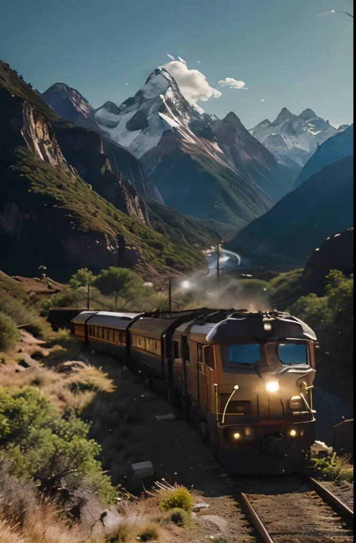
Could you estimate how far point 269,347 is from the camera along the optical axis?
1345 centimetres

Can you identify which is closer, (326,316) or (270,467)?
(270,467)

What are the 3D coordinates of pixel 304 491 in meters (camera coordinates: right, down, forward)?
(3.20, 5.55, 11.98)

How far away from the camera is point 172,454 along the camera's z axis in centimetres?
1548

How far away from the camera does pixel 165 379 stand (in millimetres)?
20969

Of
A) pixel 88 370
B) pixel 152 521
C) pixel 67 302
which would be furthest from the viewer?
pixel 67 302

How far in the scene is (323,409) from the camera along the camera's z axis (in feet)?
142

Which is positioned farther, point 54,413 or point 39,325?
point 39,325

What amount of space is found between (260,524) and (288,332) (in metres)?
5.53

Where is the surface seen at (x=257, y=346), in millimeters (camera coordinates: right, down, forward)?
(2255, 2120, 13445)

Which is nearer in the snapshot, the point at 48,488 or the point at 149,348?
the point at 48,488

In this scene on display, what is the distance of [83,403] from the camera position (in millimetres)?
19641

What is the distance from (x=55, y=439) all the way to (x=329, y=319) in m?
45.8

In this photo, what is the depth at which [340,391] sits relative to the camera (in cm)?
4931

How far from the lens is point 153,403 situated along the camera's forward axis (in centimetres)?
2258

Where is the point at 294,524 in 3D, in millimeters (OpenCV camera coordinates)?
(2429, 5285, 9930)

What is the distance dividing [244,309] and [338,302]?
3811cm

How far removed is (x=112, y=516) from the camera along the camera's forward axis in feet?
35.1

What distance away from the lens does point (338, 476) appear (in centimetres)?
1288

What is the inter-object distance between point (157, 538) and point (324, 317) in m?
48.7

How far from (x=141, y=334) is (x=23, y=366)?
9204mm

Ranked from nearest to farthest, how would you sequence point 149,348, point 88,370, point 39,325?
point 149,348 < point 88,370 < point 39,325

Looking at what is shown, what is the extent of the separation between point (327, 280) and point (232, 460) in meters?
70.0
